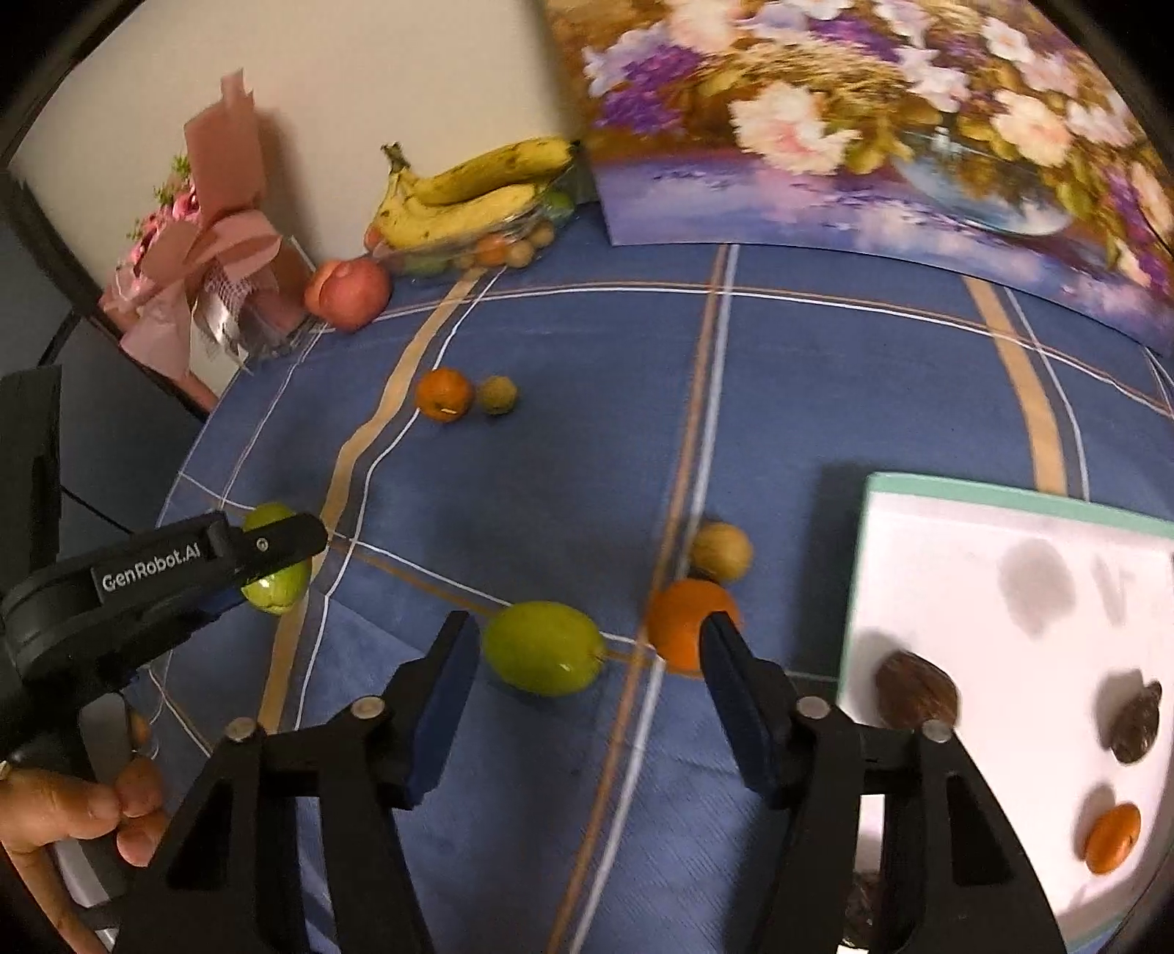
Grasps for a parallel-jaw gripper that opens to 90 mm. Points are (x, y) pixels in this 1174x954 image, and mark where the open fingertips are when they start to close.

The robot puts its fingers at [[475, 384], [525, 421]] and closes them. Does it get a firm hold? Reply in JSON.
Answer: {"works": false, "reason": "blocked"}

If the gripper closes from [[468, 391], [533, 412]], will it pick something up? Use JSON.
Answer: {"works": false, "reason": "blocked"}

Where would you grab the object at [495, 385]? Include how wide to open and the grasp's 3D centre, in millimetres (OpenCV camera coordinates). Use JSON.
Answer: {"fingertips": [[486, 440], [510, 367]], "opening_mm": 57, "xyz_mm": [-53, -63, 268]}

